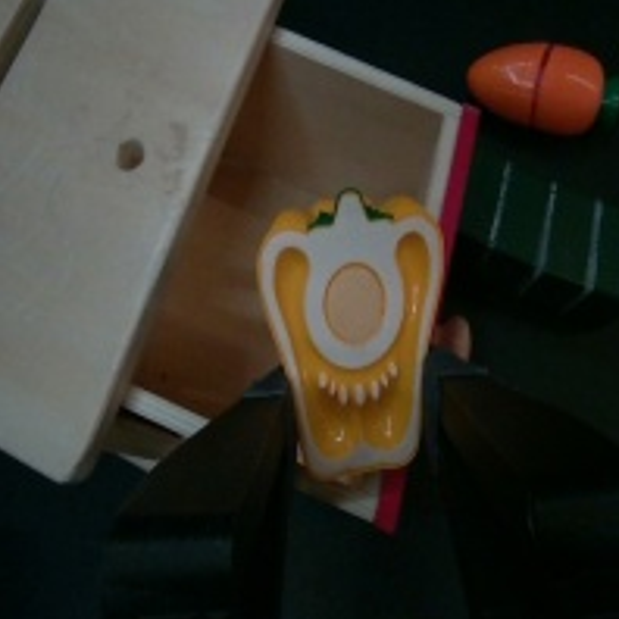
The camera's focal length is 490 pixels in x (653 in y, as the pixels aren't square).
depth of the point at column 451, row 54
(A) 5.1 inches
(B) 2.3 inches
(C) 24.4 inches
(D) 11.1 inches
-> D
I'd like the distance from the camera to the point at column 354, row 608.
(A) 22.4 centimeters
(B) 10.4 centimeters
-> A
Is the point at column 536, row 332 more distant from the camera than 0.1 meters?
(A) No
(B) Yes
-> B
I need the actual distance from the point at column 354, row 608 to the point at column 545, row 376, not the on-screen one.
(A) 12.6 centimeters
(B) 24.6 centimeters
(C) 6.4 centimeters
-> A
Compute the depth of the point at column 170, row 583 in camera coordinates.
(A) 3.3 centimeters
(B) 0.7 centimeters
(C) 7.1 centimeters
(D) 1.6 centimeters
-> C
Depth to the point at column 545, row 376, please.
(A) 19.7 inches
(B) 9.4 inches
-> B
